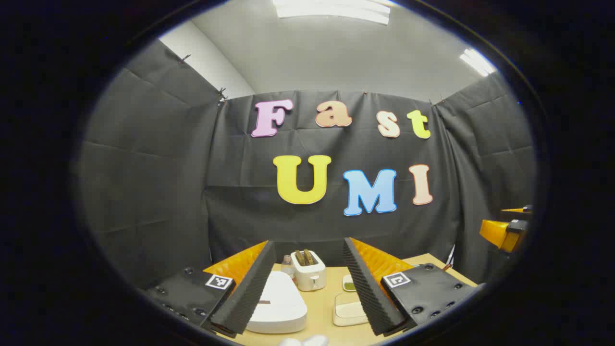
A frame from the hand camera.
What distance is there between the small bottle seen at [287, 263] and the small divided dish seen at [349, 283]? Answer in a sentence. From the small bottle seen at [287, 263] to the small divided dish seen at [349, 283] it is 351 millimeters.
From where this photo was taken, how far away is the white toaster seen at [308, 270]? Answer in a sentence. The depth of the white toaster seen at [308, 270] is 558 millimeters.
What's the depth of the small divided dish seen at [349, 283] in this frame? Answer in a sentence. Seen from the camera, the small divided dish seen at [349, 283] lies at a depth of 580 millimeters.
Depth ordering question: the spot at [388, 180] in front of the small bottle seen at [287, 263] relative to the camera? Reply YES or NO. NO.
How far is the spot at [329, 122] from where the picture was taken? Answer in a sentence. Looking through the camera, the spot at [329, 122] is about 1006 millimeters away.
Tell me the distance from the viewpoint to the spot at [436, 162]. Answer in a sentence. The spot at [436, 162] lies at roughly 906 millimeters from the camera.
Find the distance between the spot at [304, 254] and the camera. Answer in a sentence. The camera is separated from the spot at [304, 254] by 679 millimeters.
I'd like the distance from the camera to the spot at [368, 147]. Answer in a sentence. The scene depth at the spot at [368, 147] is 961 millimeters.
